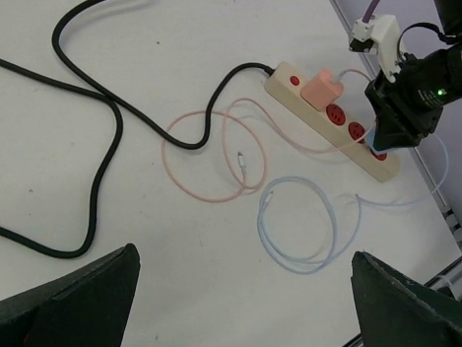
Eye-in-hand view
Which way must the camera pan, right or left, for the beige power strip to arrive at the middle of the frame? Right
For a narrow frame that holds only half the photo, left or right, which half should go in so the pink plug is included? Right
